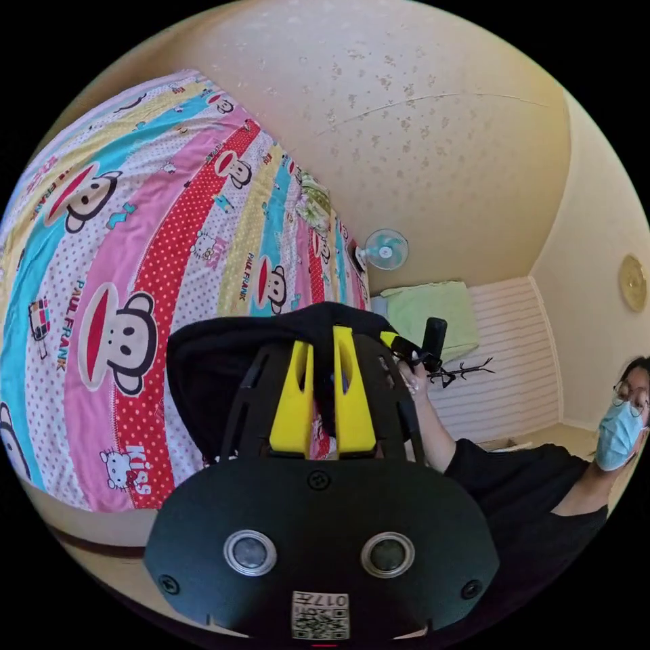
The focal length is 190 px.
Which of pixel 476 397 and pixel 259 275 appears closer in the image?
pixel 259 275

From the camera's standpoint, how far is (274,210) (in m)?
0.648

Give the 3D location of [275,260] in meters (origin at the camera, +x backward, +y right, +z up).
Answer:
(-0.609, -0.179, 0.245)

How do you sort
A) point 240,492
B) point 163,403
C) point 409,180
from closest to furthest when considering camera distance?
point 240,492 → point 163,403 → point 409,180

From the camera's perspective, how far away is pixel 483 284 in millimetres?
1856

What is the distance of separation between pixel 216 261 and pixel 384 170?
116.0 centimetres

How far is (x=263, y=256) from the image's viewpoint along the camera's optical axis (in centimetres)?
55.9

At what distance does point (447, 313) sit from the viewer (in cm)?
180.0

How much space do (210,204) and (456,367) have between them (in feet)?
7.862

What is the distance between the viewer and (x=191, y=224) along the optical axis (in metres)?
0.340

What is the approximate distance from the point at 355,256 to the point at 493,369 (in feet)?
6.227

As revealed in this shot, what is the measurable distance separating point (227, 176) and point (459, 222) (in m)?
1.624

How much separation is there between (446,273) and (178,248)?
2.201m

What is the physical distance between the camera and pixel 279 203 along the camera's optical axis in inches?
27.01

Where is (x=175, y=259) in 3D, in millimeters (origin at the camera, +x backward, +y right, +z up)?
(-306, -323, 153)

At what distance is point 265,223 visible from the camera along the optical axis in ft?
1.936

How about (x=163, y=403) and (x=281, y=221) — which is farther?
(x=281, y=221)

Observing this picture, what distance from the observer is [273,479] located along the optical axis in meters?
0.045

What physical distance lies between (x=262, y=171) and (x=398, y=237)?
935 mm

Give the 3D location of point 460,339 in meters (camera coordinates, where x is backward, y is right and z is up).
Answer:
(-1.707, 1.373, -0.074)

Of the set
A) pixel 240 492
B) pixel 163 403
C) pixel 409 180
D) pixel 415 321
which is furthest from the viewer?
pixel 415 321

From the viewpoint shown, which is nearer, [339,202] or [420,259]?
[339,202]

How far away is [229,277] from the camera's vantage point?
43.4 cm
